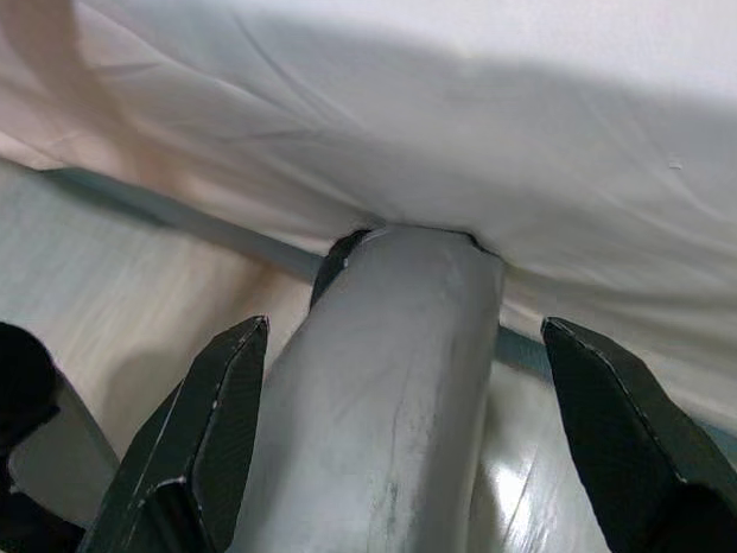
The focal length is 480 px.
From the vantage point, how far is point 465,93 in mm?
128

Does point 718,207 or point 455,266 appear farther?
point 455,266

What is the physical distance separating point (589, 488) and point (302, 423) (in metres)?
0.077

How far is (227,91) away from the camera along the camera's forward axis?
179 mm

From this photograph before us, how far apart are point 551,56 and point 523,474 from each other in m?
0.429

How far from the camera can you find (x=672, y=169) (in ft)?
0.386

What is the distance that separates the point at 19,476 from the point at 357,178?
1.120ft

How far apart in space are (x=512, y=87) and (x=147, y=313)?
548 mm

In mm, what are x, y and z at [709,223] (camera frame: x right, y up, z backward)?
(89, 14, -125)

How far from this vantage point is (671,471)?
2.70 inches

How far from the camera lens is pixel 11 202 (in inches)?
26.09

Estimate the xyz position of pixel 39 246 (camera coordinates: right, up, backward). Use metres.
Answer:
(-0.433, 0.040, -0.630)

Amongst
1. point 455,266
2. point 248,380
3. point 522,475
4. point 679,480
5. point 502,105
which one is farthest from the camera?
point 522,475

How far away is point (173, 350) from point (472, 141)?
496 mm

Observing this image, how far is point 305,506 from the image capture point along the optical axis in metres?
0.123

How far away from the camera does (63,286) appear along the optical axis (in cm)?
60.4

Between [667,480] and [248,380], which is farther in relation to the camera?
[248,380]

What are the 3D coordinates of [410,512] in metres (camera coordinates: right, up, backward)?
(0.011, -0.060, -0.123)

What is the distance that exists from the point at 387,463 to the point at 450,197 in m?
0.094

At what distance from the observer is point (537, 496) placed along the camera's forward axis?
44.7 centimetres

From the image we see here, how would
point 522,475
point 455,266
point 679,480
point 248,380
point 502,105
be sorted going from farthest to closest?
point 522,475 → point 455,266 → point 502,105 → point 248,380 → point 679,480

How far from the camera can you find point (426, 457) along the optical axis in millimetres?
134

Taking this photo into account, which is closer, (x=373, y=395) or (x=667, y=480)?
(x=667, y=480)
